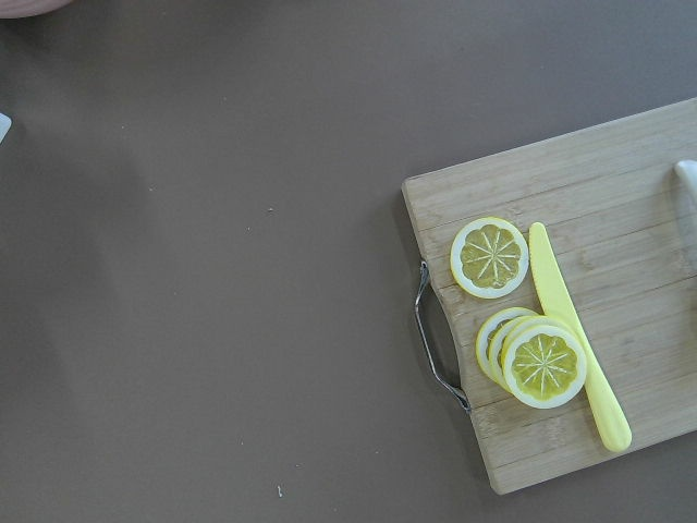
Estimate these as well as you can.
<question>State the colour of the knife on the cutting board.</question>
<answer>The knife is pale yellow.</answer>
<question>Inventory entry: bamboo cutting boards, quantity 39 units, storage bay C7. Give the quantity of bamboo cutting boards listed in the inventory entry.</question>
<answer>The entry lists 39 units of bamboo cutting boards.</answer>
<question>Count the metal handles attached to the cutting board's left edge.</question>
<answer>One handle</answer>
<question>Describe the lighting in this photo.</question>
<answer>Dim and uneven, with soft shadows</answer>
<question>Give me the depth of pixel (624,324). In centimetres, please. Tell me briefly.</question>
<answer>The depth of pixel (624,324) is 37.7 cm.</answer>
